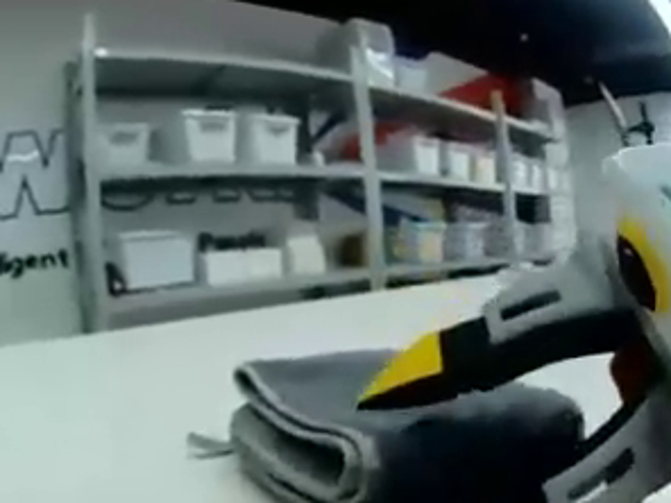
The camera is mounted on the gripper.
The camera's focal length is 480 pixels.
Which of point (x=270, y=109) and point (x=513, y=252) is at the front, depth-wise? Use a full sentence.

In the depth comparison of point (x=270, y=109) and point (x=513, y=252), the closer one is point (x=270, y=109).

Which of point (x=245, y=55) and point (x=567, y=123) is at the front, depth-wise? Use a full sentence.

In the depth comparison of point (x=245, y=55) and point (x=567, y=123), the closer one is point (x=245, y=55).

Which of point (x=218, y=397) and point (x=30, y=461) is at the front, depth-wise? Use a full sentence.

In the depth comparison of point (x=218, y=397) and point (x=30, y=461), the closer one is point (x=30, y=461).

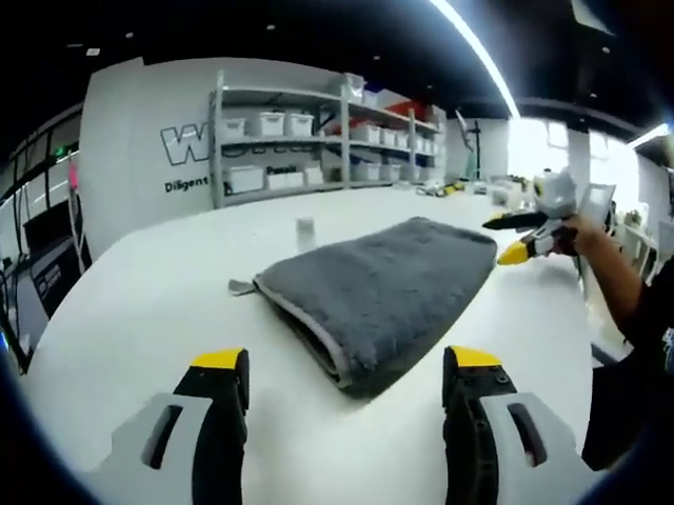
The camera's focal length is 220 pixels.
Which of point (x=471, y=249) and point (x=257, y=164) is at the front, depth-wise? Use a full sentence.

In the depth comparison of point (x=471, y=249) and point (x=257, y=164), the closer one is point (x=471, y=249).

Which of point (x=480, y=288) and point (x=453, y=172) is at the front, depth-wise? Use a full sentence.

In the depth comparison of point (x=480, y=288) and point (x=453, y=172), the closer one is point (x=480, y=288).

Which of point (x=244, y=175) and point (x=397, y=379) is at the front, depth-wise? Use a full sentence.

In the depth comparison of point (x=244, y=175) and point (x=397, y=379), the closer one is point (x=397, y=379).

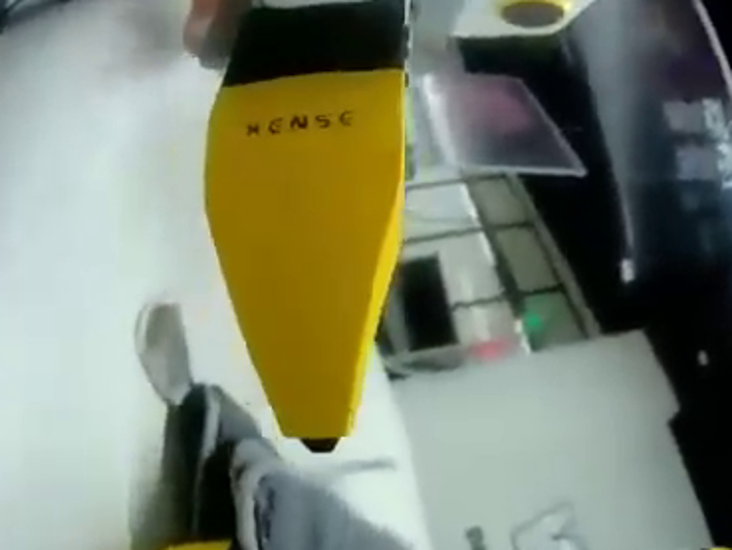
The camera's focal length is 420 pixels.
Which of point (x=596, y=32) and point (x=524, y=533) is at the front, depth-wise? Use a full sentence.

In the depth comparison of point (x=596, y=32) and point (x=524, y=533), the closer one is point (x=596, y=32).

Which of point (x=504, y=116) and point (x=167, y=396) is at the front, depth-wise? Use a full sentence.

In the depth comparison of point (x=504, y=116) and point (x=167, y=396), the closer one is point (x=167, y=396).

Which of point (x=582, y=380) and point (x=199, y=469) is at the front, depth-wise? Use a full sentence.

In the depth comparison of point (x=582, y=380) and point (x=199, y=469), the closer one is point (x=199, y=469).

